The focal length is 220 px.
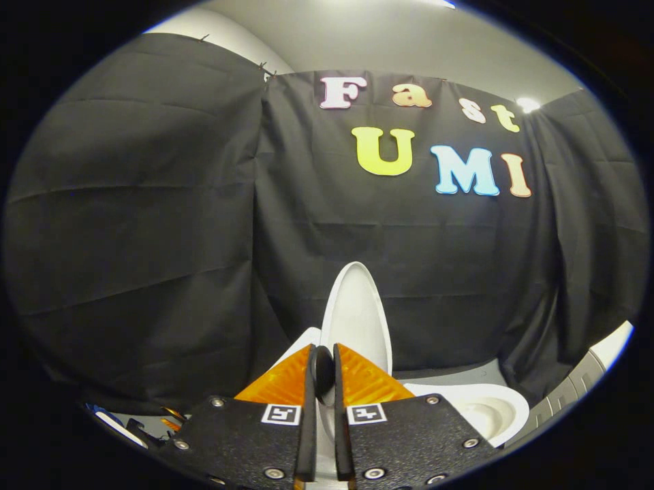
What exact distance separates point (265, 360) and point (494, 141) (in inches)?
77.23

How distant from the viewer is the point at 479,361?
3.281ft

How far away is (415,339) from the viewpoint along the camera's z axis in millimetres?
1036

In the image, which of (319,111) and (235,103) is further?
(319,111)

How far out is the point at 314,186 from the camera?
1068mm

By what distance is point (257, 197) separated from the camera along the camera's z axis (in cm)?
104.4

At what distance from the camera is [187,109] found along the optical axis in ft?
2.023

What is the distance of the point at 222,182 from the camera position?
2.838 ft

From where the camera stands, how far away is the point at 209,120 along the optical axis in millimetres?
746

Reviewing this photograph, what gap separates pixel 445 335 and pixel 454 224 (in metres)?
0.692

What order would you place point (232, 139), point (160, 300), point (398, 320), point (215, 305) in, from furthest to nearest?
point (398, 320) > point (232, 139) > point (215, 305) > point (160, 300)

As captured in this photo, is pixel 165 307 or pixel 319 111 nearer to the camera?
pixel 165 307

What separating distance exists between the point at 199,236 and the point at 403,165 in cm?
102.8

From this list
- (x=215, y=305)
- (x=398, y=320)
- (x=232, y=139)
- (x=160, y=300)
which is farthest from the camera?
(x=398, y=320)

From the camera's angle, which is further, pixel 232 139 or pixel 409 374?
pixel 409 374

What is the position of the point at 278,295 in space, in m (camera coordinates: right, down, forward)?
(-0.242, 0.290, 1.076)

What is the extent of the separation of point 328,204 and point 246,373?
1.034 m

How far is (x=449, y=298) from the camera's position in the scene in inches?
39.47

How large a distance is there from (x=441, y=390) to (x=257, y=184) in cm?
119.1

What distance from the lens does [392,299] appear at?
1042mm

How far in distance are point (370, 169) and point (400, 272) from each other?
61.2cm

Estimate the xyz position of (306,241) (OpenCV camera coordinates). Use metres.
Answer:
(-0.101, -0.021, 1.081)

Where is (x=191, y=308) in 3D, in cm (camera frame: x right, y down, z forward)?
(-50.3, 26.4, 68.8)
